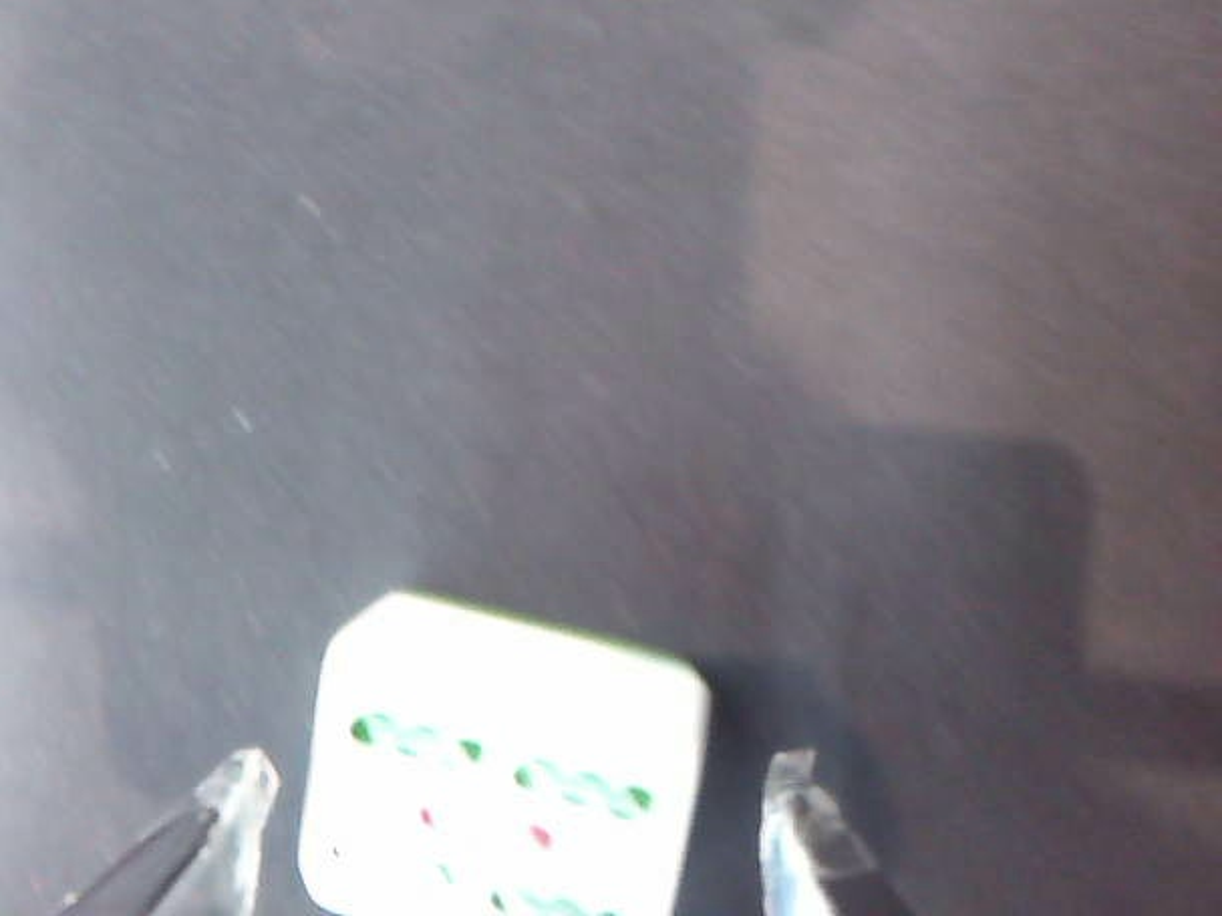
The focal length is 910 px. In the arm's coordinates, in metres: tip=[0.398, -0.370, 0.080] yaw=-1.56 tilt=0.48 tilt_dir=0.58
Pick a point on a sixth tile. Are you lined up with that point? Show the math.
Sixth tile: at (506, 766)
Going straight down, the gripper lands at: (545, 749)
Error right in the image ≈ -0.004 m
Error up in the image ≈ -0.002 m
Image right, in the arm's axes = (cos(yaw), sin(yaw)) = (cos(-1.56), sin(-1.56)) = (0.011, -1.000)
Image up, in the arm's axes = (-sin(yaw), cos(yaw)) = (1.000, 0.011)
Move = error right * image right + error up * image up = -0.004 * (0.011, -1.000) + (-0.002) * (1.000, 0.011) = (-0.002, 0.004) m
Goal = tip + move = (0.398, -0.370) + (-0.002, 0.004) = (0.396, -0.366) m
Length of the move = sqrt((-0.002)^2 + 0.004^2) = 0.004 m
Lined up (within 0.02 m)? 0.004 < 0.02, so yes
